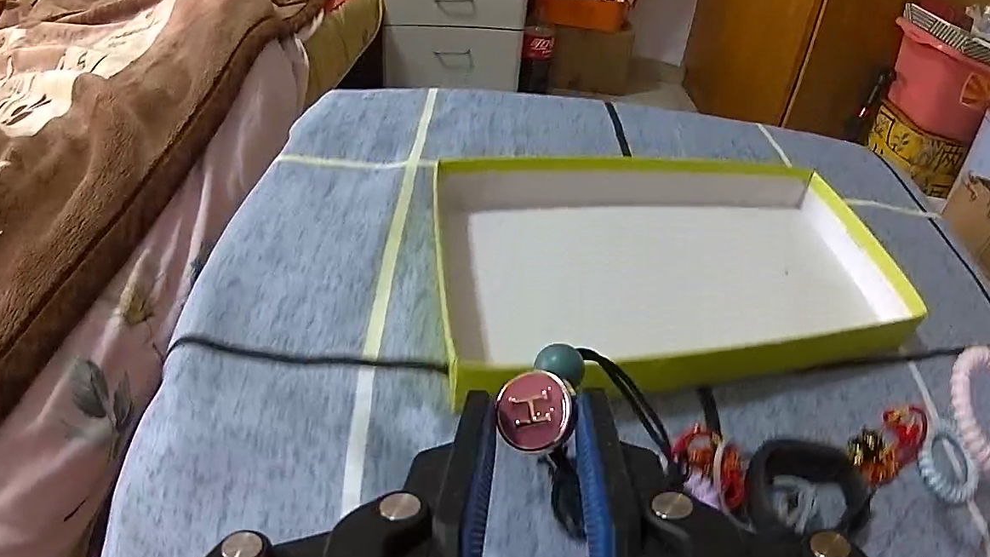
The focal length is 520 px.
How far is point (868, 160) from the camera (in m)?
0.46
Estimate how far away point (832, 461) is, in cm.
19.6
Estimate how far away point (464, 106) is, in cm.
42.0
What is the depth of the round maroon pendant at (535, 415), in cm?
12.5
